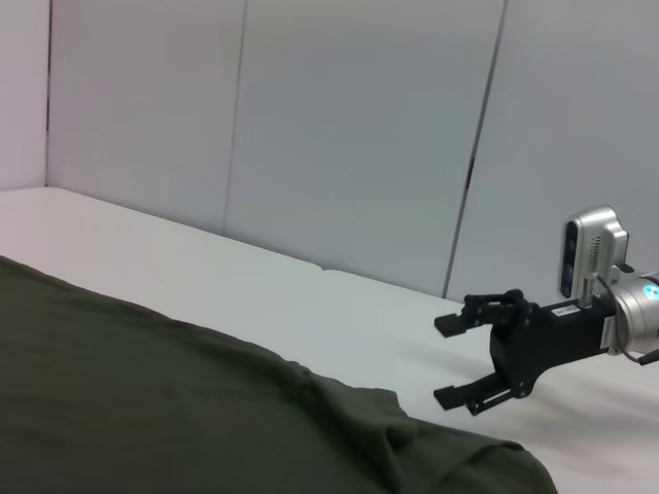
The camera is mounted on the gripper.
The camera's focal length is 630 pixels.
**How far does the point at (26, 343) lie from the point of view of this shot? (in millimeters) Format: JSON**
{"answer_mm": 569}

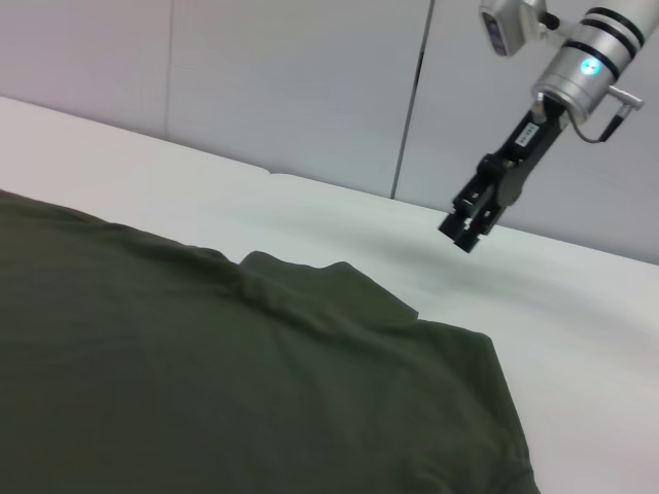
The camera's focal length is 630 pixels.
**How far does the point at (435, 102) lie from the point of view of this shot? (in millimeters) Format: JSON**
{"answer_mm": 809}

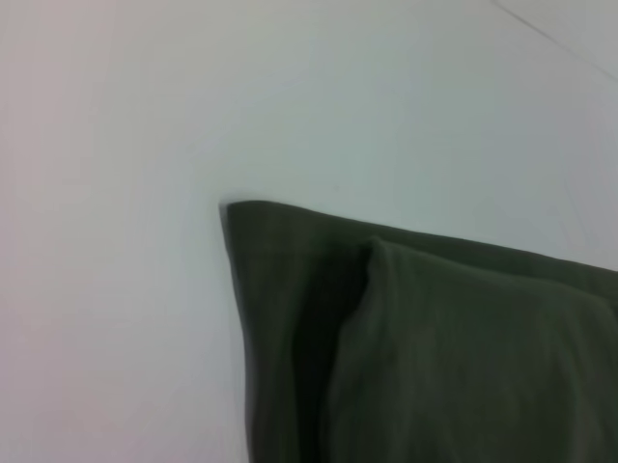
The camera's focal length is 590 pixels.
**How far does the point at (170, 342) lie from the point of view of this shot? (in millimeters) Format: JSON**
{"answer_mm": 186}

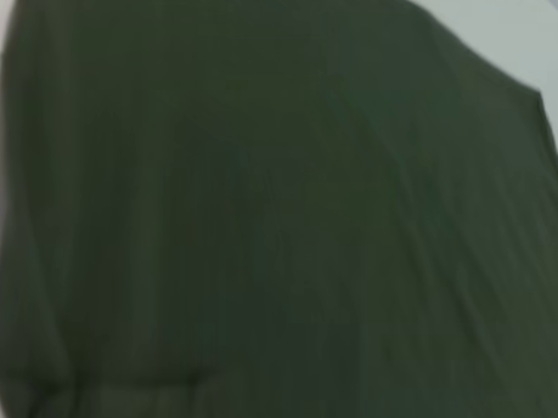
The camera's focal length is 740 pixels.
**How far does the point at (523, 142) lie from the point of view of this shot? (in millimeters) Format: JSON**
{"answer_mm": 634}

